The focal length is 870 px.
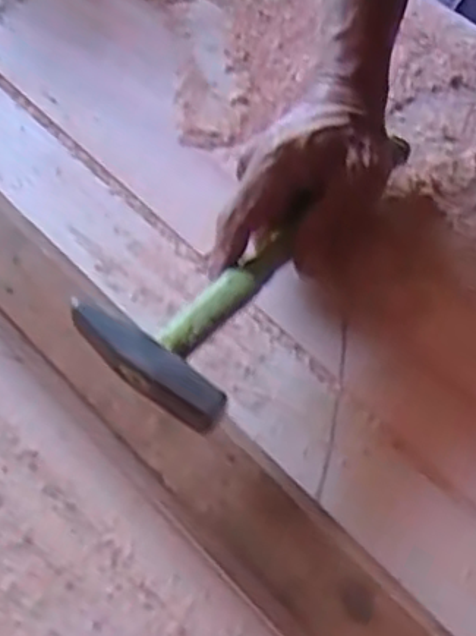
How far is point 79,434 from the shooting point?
18.16 inches

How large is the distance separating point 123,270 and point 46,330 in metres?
0.06

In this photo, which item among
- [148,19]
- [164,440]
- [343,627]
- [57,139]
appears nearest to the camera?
[343,627]

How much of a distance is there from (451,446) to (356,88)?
0.21 meters

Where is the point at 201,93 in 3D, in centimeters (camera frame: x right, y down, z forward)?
(-2.4, -15.2, 58.3)

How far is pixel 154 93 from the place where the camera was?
23.03 inches

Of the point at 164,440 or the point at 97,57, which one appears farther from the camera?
the point at 97,57

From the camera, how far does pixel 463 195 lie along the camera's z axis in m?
0.54

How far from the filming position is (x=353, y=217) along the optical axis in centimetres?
49.0

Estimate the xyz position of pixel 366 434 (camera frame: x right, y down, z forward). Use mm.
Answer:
(69, 62, 462)

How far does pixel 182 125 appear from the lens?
1.868 feet

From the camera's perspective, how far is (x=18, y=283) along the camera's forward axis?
0.49 metres

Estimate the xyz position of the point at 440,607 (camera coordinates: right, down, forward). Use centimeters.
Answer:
(9.7, 13.8, 41.6)

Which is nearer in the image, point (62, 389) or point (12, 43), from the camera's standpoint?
point (62, 389)

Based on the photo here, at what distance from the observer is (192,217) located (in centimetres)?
53.2

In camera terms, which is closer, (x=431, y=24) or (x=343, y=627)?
(x=343, y=627)

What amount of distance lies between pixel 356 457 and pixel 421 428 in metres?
0.04

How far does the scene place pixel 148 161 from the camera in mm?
556

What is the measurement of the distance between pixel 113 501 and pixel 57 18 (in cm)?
36.8

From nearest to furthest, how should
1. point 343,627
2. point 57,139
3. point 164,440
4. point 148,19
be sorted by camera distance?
point 343,627 → point 164,440 → point 57,139 → point 148,19

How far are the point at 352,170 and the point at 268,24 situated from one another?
20.7 centimetres

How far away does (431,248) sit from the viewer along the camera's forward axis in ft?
1.70

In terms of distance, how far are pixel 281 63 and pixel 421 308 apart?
0.696 ft
